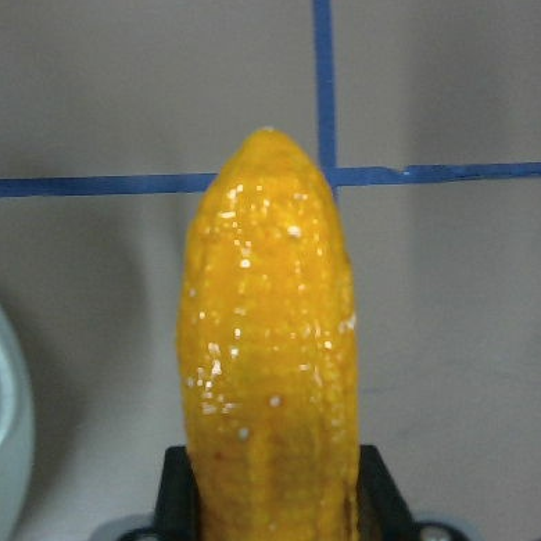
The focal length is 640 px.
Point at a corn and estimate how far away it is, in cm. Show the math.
Location: (265, 321)
Edges: (179, 360), (354, 355)
Size in pixels = sqrt((354 - 179)^2 + (360 - 355)^2) = 175 px
Actual size ≈ 4.0 cm
Distance = focal length * actual size / size in pixels = 640 * 4.0 / 175 = 14.6 cm
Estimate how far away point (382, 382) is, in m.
0.350
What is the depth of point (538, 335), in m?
0.348
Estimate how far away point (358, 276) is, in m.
0.347
